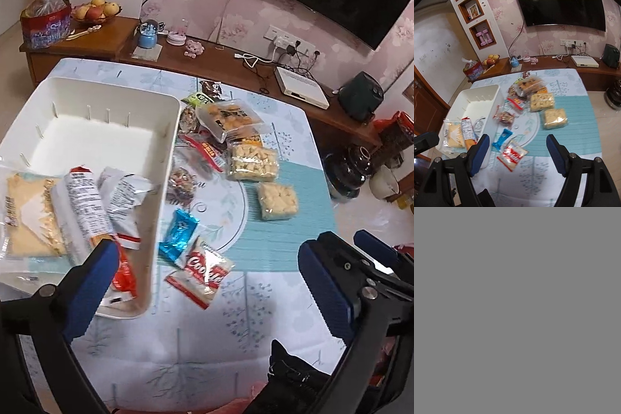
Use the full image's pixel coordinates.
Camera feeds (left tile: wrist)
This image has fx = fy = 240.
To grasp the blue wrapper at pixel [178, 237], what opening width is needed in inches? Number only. 1.5
